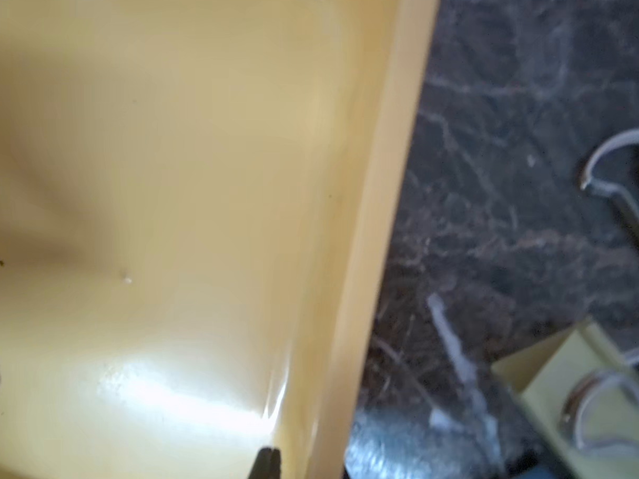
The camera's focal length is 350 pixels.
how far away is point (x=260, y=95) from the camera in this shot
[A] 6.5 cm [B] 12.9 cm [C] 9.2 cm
B
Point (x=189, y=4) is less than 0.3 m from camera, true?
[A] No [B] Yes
B
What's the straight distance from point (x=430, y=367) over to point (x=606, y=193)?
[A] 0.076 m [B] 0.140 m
A
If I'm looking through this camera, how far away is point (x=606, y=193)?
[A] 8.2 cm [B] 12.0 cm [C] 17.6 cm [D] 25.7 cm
B
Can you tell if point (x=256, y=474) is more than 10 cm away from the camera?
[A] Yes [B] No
B
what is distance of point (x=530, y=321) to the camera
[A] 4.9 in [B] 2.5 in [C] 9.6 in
A
